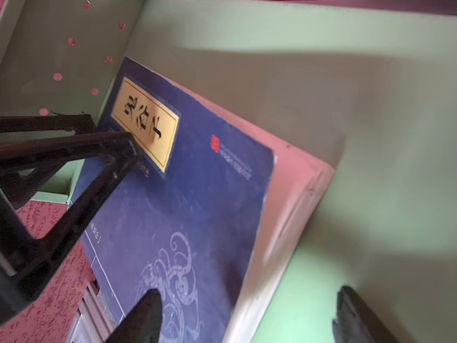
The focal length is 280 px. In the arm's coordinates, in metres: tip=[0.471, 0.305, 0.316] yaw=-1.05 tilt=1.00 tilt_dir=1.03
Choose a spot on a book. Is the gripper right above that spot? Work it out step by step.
Book: pixel (195, 229)
Spot straight below the gripper: (259, 306)
Offset right in the picture ≈ -0.026 m
Offset up in the picture ≈ 0.027 m
Picture right, in the arm's axes = (cos(yaw), sin(yaw)) = (cos(-1.05), sin(-1.05)) = (0.498, -0.867)
Picture up, in the arm's axes = (-sin(yaw), cos(yaw)) = (0.867, 0.498)
Move = offset right × picture right + offset up × picture up = -0.026 × (0.498, -0.867) + 0.027 × (0.867, 0.498) = (0.010, 0.036) m
Goal = tip + move = (0.471, 0.305) + (0.010, 0.036) = (0.481, 0.341) m
Length of the move = √(0.010² + 0.036²) = 0.037 m
Lined up (within 0.02 m)? 0.037 ≥ 0.02, so no
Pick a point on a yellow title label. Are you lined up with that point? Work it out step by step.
Yellow title label: pixel (139, 114)
Spot straight below the gripper: (259, 306)
Offset right in the picture ≈ -0.085 m
Offset up in the picture ≈ 0.096 m
Picture right, in the arm's axes = (cos(yaw), sin(yaw)) = (cos(-1.05), sin(-1.05)) = (0.498, -0.867)
Picture up, in the arm's axes = (-sin(yaw), cos(yaw)) = (0.867, 0.498)
Move = offset right × picture right + offset up × picture up = -0.085 × (0.498, -0.867) + 0.096 × (0.867, 0.498) = (0.041, 0.122) m
Goal = tip + move = (0.471, 0.305) + (0.041, 0.122) = (0.512, 0.427) m
Length of the move = √(0.041² + 0.122²) = 0.129 m
Lined up (within 0.02 m)? 0.129 ≥ 0.02, so no
